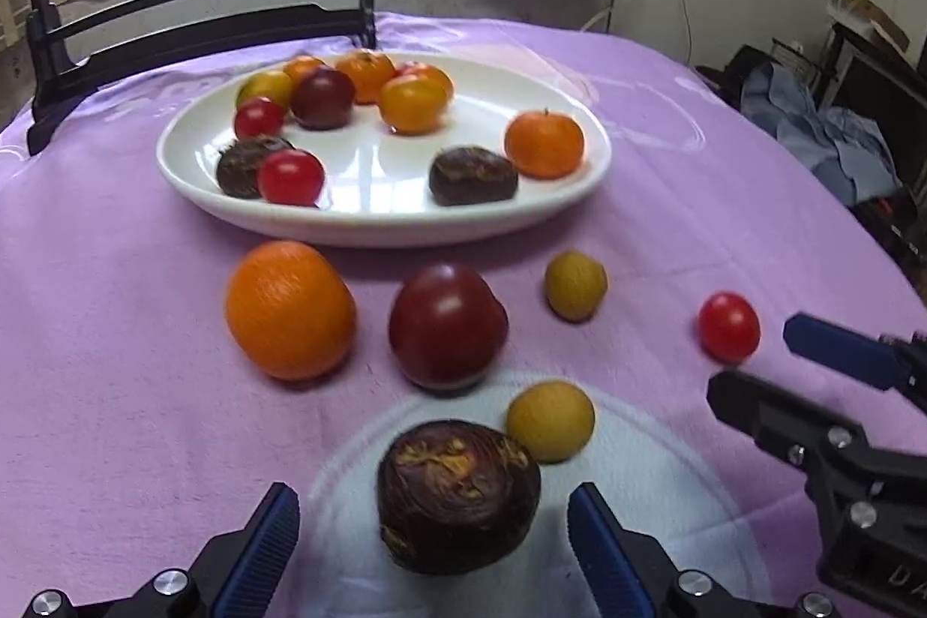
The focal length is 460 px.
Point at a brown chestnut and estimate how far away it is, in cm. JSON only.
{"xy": [457, 488], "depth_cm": 11.2}
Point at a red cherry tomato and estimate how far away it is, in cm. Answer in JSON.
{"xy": [728, 325], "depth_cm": 16.4}
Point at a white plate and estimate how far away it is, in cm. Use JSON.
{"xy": [373, 200], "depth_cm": 21.0}
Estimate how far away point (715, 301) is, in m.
0.170
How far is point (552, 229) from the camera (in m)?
0.216
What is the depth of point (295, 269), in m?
0.132
